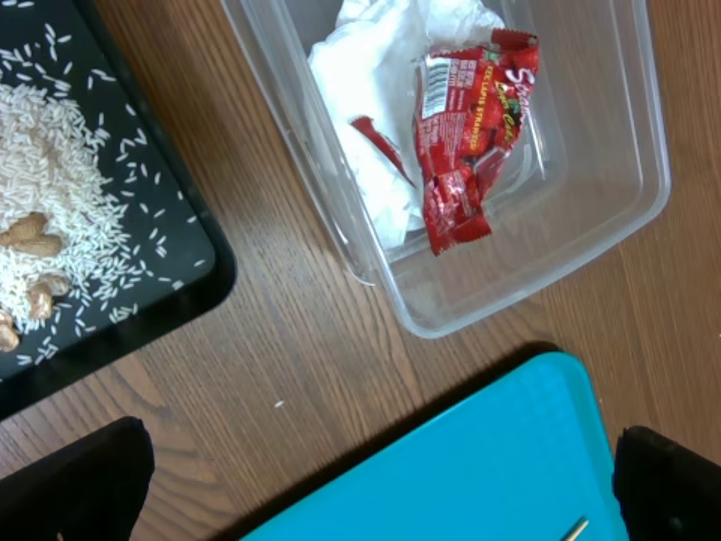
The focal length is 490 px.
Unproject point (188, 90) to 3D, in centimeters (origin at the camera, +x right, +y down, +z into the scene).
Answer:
(-9.8, -10.3, 28.4)

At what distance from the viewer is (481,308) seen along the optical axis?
0.861 ft

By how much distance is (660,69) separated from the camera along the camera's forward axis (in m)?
0.386

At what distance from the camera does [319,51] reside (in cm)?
26.0

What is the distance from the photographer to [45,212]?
267 millimetres

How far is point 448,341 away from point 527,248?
10.3 centimetres

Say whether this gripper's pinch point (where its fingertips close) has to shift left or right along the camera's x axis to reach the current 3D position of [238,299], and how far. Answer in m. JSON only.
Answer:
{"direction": "left", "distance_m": 0.083}

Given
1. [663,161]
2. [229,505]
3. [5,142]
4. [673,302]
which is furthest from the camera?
[673,302]

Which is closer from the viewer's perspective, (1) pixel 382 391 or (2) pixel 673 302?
(1) pixel 382 391

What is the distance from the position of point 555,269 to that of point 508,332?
136mm

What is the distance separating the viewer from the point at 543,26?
32.9 centimetres

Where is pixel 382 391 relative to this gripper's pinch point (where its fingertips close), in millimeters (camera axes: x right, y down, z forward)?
(13, 57, 273)

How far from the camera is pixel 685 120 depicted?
1.330 feet

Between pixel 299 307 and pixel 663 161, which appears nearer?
pixel 663 161

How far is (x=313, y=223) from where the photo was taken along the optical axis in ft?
1.061

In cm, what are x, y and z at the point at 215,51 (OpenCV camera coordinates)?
(-8.3, -12.5, 28.4)

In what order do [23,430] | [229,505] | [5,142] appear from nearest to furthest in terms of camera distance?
[5,142] → [23,430] → [229,505]

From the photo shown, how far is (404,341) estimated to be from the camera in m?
0.364

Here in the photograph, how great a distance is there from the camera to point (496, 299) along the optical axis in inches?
10.42

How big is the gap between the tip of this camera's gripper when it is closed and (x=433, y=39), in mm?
227

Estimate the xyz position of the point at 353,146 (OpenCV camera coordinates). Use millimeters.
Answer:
(-4, -74, 294)

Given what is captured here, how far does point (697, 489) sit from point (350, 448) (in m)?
0.323

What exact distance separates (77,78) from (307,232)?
0.492 feet

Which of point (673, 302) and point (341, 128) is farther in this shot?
point (673, 302)

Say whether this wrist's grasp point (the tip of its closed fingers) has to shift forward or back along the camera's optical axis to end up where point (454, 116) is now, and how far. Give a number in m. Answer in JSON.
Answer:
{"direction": "forward", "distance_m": 0.179}

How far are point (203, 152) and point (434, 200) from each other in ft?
0.462

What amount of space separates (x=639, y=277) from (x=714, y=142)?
140 mm
